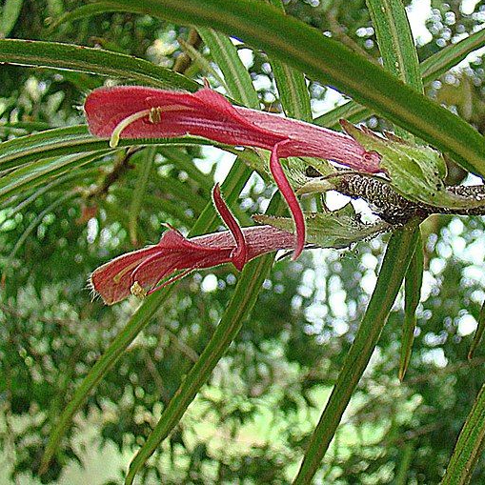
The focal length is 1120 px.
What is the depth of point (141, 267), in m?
0.16
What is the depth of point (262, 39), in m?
0.12
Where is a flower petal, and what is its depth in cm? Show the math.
Position in the image: (289, 198)
Edge pixels: (274, 147), (302, 251)
Span in the image = sqrt((302 - 274)^2 + (251 - 147)^2) = 108 px
True span ≈ 1.4 cm
Depth = focal length * true span / span in the image = 1120 * 1.4 / 108 = 14.5 cm
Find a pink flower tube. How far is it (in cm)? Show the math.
Position in the image: (222, 129)
Edge pixels: (88, 97), (379, 169)
Span in the image = sqrt((379 - 88)^2 + (169 - 97)^2) = 300 px
True span ≈ 3.9 cm
Depth = focal length * true span / span in the image = 1120 * 3.9 / 300 = 14.6 cm
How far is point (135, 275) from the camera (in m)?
0.17
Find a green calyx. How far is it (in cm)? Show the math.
Position in the image: (409, 167)
Edge pixels: (340, 120), (465, 206)
Span in the image = sqrt((465 - 340)^2 + (206 - 120)^2) = 152 px
True span ≈ 2.0 cm
Depth = focal length * true span / span in the image = 1120 * 2.0 / 152 = 14.7 cm
